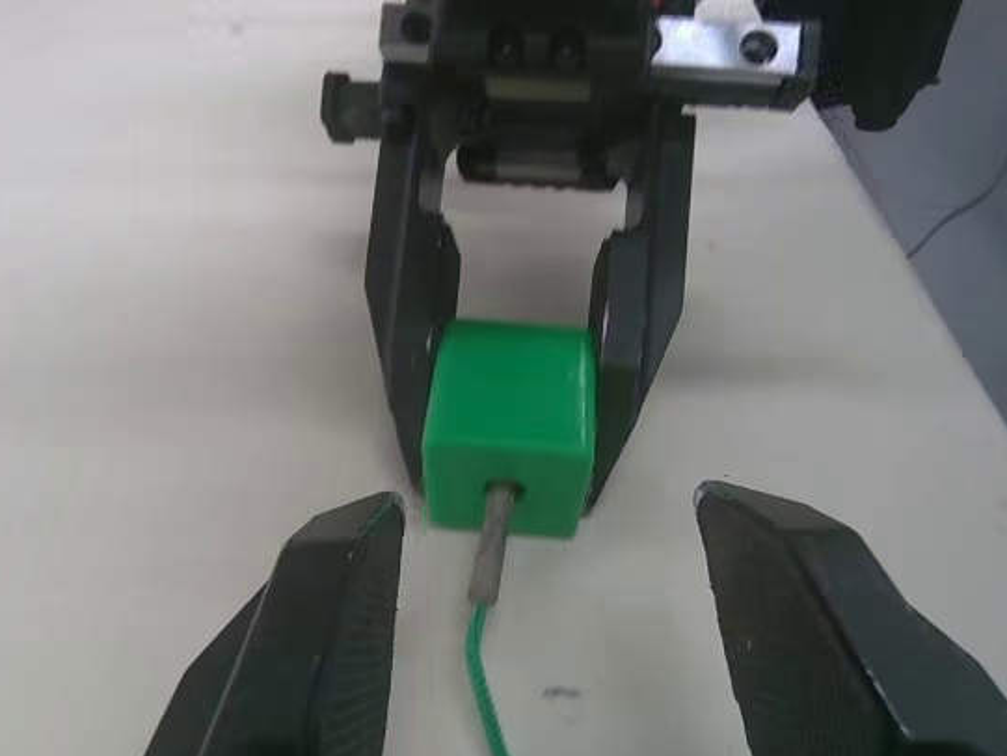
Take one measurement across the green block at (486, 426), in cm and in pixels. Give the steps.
True span: about 2.8 cm
Endpoints: (428, 422), (593, 434)
Span in pixels = sqrt((593 - 428)^2 + (434 - 422)^2) = 165 px
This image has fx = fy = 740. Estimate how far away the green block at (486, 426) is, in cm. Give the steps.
Depth = focal length * true span / span in pixels = 740 * 2.8 / 165 = 12.6 cm
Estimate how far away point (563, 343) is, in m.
0.137
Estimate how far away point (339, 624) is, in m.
0.066
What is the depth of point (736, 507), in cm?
8.9
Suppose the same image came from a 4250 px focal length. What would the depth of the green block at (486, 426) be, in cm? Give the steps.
Depth = focal length * true span / span in pixels = 4250 * 2.8 / 165 = 72.1 cm
